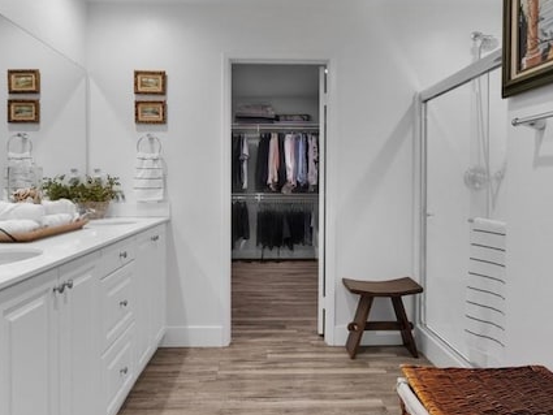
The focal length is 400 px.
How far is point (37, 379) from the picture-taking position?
3.98 ft

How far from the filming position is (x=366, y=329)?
9.02ft

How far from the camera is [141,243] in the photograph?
229 centimetres

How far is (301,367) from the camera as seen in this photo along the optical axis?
2.59 m

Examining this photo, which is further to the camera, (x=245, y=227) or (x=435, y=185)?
(x=245, y=227)

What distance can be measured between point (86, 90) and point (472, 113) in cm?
257

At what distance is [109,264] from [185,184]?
1.18 meters

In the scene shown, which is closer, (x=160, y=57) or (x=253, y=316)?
(x=160, y=57)

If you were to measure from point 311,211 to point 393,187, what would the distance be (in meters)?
2.85

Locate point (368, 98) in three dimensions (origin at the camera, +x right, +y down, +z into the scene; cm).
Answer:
(67, -80, 287)

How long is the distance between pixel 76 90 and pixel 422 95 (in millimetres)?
2397

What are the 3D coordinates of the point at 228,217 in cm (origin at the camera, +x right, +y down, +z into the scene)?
(-35, 7, 295)

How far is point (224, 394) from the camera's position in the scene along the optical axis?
2258 millimetres

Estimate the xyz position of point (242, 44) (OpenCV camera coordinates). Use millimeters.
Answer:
(-244, -1180, 2856)

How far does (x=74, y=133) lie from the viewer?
2.71 m

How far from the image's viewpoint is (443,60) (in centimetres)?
287

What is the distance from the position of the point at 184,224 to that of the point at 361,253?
1.30m

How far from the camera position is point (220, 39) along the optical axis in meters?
2.85

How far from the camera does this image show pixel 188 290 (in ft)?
9.66

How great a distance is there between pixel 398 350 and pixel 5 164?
105 inches

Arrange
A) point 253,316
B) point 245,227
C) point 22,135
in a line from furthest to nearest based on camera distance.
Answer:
point 245,227
point 253,316
point 22,135

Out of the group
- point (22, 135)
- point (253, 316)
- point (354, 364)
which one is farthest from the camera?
point (253, 316)

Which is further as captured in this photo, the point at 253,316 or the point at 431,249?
the point at 253,316
